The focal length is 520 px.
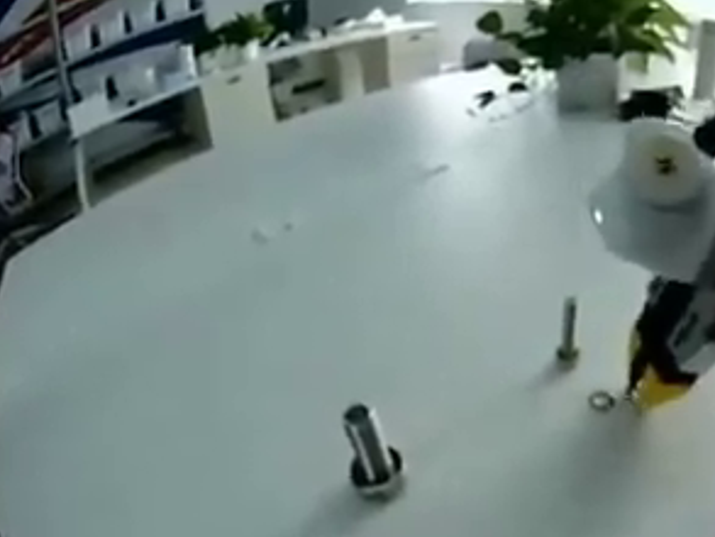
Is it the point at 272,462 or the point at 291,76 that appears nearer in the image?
the point at 272,462

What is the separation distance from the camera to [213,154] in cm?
113.8

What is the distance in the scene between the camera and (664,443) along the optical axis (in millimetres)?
284

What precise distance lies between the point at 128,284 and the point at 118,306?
2.15 inches

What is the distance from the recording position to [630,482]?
267 millimetres

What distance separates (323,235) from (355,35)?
3172 millimetres

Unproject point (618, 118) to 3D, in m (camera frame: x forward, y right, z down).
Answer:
(0.922, 0.497, -0.325)

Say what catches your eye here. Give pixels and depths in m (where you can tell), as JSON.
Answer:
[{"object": "small ring", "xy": [603, 401]}, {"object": "slim stud", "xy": [567, 330], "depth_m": 0.365}, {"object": "potted plant", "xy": [591, 18], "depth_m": 0.849}]

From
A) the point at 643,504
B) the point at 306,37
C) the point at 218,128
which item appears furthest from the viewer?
the point at 306,37

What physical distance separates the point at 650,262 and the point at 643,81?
41.87 inches

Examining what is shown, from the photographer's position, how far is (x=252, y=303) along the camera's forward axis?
544 mm

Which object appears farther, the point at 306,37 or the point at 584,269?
the point at 306,37

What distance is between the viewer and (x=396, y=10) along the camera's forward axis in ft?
14.441

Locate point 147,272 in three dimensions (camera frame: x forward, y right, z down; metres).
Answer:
(0.688, -0.298, -0.007)

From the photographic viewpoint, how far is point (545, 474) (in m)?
0.290

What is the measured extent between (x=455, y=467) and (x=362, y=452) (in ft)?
0.221

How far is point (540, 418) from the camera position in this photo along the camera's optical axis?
33.0 cm

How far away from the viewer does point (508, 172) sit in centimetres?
72.0
